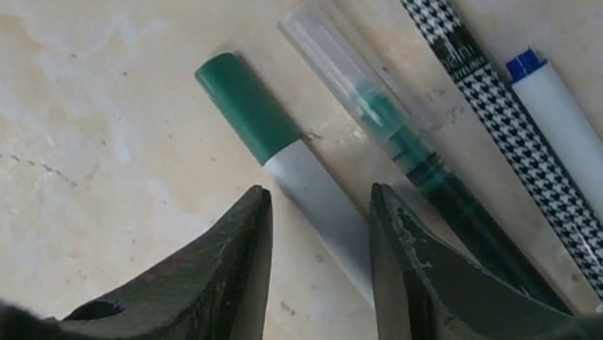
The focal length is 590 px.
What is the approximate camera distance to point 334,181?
6.00 inches

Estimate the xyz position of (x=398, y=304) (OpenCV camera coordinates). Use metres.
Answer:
(0.016, 0.021, 0.094)

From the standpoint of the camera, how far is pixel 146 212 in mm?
177

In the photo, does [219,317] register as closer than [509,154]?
Yes

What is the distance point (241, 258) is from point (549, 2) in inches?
3.55

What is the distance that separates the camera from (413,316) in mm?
79

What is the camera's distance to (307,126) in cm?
15.5

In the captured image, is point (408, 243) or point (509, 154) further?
point (509, 154)

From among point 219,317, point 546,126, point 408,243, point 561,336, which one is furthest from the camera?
point 546,126

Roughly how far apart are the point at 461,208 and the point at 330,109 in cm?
4.2

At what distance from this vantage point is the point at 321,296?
0.537 feet

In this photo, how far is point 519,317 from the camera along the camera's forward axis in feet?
0.234

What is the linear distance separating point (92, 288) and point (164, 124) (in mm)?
60

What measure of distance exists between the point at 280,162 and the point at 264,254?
0.102 ft

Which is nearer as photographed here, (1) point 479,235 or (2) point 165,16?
(1) point 479,235

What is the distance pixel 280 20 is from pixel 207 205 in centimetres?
5.7

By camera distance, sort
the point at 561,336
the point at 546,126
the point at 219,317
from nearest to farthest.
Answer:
the point at 561,336, the point at 219,317, the point at 546,126

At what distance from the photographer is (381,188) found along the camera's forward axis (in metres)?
0.140

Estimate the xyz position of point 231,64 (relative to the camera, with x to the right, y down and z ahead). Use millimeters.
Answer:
(-18, -28, 154)

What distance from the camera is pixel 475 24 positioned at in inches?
5.32

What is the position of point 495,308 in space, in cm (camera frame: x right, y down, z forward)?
(2.5, 1.8, 7.6)

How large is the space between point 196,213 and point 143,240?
0.021 meters

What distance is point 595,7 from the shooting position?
0.412 ft
